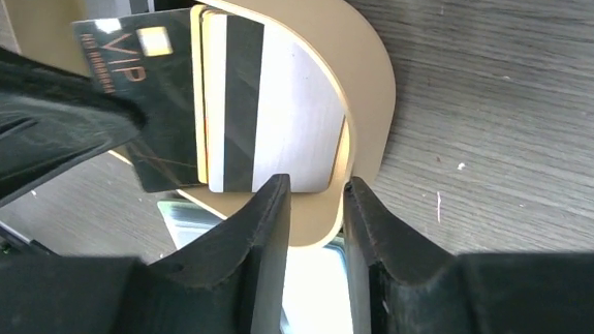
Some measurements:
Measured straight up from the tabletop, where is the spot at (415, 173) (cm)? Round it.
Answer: 0
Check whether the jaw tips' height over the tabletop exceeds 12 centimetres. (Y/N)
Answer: N
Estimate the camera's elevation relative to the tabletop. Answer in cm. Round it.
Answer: 15
